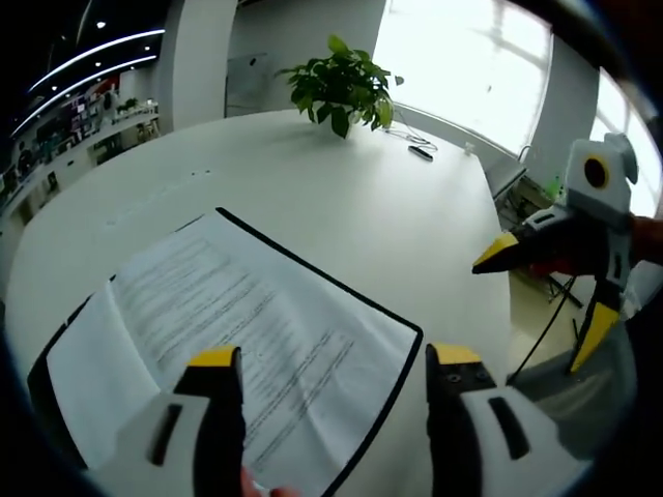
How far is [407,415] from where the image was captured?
135 millimetres

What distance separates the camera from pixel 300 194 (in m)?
0.355

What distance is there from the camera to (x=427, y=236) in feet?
1.077

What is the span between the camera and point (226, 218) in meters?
0.271

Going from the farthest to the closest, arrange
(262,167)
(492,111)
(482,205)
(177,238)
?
1. (492,111)
2. (482,205)
3. (262,167)
4. (177,238)

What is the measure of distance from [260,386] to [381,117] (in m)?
0.805

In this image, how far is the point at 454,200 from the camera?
1.542ft

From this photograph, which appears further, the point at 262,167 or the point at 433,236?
the point at 262,167

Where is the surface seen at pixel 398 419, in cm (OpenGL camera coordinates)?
(5.2, -14.0, -13.2)

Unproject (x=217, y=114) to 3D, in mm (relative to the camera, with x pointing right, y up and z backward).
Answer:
(-1487, 1711, -2091)

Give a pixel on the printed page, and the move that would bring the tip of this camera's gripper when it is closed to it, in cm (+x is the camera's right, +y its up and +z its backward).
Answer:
[239, 331], offset (-8.3, -1.1, -4.7)

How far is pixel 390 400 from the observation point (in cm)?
14.2

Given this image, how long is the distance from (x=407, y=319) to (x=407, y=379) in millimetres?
66

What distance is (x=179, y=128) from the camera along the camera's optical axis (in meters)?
1.757

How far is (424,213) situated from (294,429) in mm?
385

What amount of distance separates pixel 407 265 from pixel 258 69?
127.15 inches

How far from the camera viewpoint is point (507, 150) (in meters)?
1.472

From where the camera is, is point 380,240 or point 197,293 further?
point 380,240
